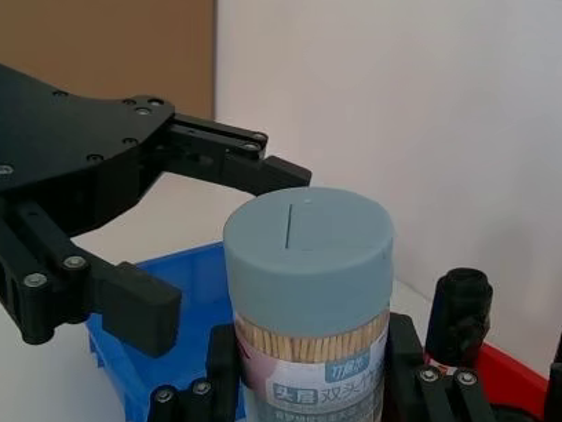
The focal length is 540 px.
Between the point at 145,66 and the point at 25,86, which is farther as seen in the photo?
the point at 145,66

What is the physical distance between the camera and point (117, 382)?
1.422ft

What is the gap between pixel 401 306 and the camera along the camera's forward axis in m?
0.633

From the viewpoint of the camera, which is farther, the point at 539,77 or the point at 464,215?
the point at 464,215

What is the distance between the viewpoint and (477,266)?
0.572 metres

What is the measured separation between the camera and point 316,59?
70.4 centimetres

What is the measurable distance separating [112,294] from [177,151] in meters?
0.088

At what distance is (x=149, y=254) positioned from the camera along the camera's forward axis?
27.34 inches

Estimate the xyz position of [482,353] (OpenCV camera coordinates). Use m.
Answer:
(0.170, 0.120, 0.459)

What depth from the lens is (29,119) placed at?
7.17 inches

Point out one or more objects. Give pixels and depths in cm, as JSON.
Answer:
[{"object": "held tub", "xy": [310, 295], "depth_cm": 13.2}]

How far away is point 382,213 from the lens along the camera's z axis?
0.485ft

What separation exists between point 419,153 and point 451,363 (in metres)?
0.272

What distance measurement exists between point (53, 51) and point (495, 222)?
2.084 feet

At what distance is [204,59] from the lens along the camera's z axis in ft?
2.958

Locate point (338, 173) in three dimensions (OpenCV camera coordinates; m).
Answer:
(0.077, -0.051, 0.724)

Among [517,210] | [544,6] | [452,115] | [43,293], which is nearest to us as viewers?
[43,293]

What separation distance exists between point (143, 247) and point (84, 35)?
1.086 feet
